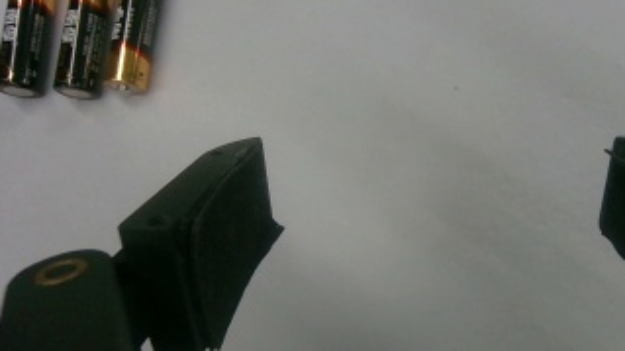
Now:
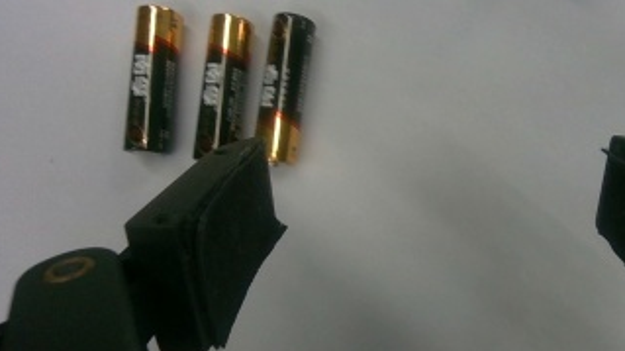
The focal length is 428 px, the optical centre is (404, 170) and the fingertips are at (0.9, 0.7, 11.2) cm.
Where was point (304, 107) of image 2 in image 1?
[152, 41]
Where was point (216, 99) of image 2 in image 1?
[72, 37]
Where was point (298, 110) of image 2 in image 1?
[145, 43]
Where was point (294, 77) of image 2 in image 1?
[139, 15]
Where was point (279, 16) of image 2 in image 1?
out of view
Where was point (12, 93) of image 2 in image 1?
out of view
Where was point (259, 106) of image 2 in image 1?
[110, 41]
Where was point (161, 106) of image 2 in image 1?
[29, 51]
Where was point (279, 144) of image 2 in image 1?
[124, 68]
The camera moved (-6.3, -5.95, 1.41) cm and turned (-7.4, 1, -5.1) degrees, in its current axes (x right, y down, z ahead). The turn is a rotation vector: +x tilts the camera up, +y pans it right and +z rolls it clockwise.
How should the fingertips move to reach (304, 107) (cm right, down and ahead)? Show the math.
In image 1: (152, 41)
Lens distortion: small
With the camera's turn undone = (152, 41) rotated by (7.4, -1, 5.1) degrees = (144, -48)
Parallax in x = 144 - 304 = -160 px
Pixels from centre = 144 - 404 = -260 px
Depth = (focal length · move right - pixels from centre · move ahead) / parallax = (428 · (-6.3) - (-260) · 1.41) / (-160) = (-2696.4 - (-366.6)) / (-160) = -2329.8 / (-160) = 14.6 cm
Right of the camera = (x - centre x) · depth / focal length = (304 - 404) · 14.6 / 428 = -3.4 cm
Down from the camera = (y - centre y) · depth / focal length = (107 - 170) · 14.6 / 428 = -2.1 cm
Offset = (right, down, depth) - fingertips = (-3.4, -2.1, 14.6) - (0.9, 0.7, 11.2) = (-4.3, -2.8, 3.4) cm
Between the fingers? no
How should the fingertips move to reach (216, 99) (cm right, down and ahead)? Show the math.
In image 1: (72, 37)
Lens distortion: small
With the camera's turn undone = (72, 37) rotated by (7.4, -1, 5.1) degrees = (57, -61)
Parallax in y = -61 - 99 = -160 px
Pixels from centre = -61 - 170 = -231 px
Depth = (focal length · move down - pixels from centre · move ahead) / parallax = (428 · (-5.95) - (-231) · 1.41) / (-160) = (-2546.6 - (-325.71)) / (-160) = -2220.89 / (-160) = 13.9 cm
Right of the camera = (x - centre x) · depth / focal length = (216 - 404) · 13.9 / 428 = -6.1 cm
Down from the camera = (y - centre y) · depth / focal length = (99 - 170) · 13.9 / 428 = -2.3 cm
Offset = (right, down, depth) - fingertips = (-6.1, -2.3, 13.9) - (0.9, 0.7, 11.2) = (-7.0, -3.0, 2.7) cm
Between the fingers? no
